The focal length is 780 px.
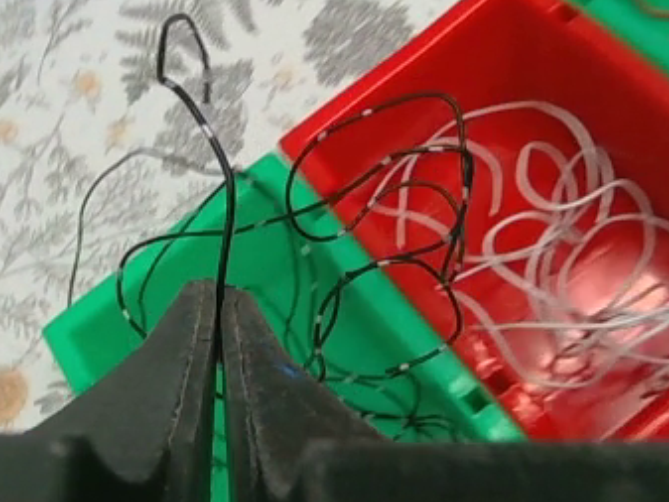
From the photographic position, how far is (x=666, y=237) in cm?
33.4

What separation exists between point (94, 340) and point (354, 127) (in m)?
0.135

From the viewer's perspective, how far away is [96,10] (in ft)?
1.508

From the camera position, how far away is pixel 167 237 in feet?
0.997

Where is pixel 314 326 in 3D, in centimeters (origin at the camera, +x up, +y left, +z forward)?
(-3.1, 0.9, 32.3)

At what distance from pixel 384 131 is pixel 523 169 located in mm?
67

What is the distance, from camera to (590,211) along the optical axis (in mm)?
343

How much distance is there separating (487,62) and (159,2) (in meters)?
0.214

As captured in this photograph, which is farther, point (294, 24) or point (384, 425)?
point (294, 24)

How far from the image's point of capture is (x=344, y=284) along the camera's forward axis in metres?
0.289

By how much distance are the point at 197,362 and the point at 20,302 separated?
13.17 inches

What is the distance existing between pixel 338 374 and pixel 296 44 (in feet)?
0.612

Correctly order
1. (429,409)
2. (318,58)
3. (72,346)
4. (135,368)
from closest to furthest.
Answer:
(135,368) < (72,346) < (429,409) < (318,58)

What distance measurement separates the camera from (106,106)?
1.420 ft

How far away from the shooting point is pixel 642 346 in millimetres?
322

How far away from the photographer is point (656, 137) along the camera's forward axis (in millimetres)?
297

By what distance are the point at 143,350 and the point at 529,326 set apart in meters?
0.249

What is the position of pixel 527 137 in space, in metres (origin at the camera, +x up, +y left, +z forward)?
(0.050, -0.084, 0.357)

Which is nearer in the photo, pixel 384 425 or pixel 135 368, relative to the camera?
pixel 135 368

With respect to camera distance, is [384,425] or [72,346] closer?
[72,346]

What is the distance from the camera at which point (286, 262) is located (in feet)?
1.025

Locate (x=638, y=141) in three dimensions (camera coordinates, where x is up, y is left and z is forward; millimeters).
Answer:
(41, -113, 308)

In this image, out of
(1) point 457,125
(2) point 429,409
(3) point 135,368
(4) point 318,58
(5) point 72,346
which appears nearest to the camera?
(3) point 135,368
